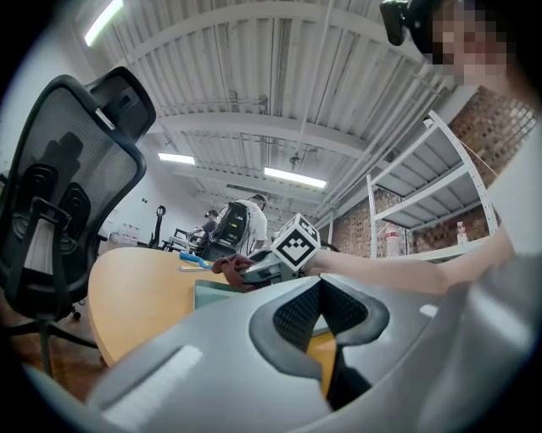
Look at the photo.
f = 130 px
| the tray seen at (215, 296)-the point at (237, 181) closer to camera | the tray seen at (215, 296) |
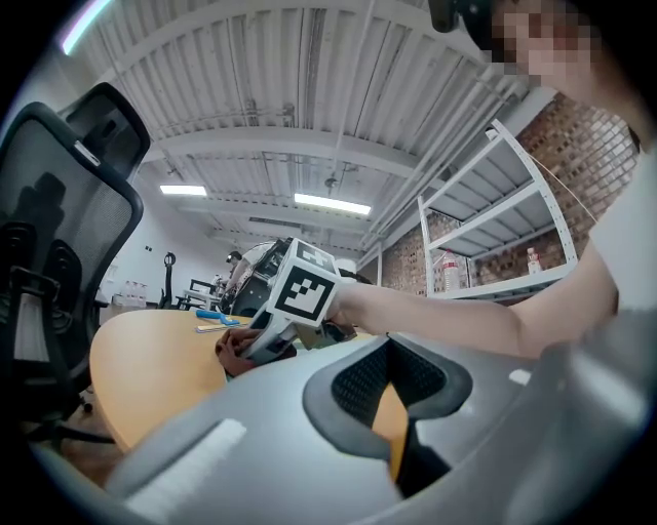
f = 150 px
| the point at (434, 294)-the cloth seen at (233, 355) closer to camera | the cloth seen at (233, 355) |
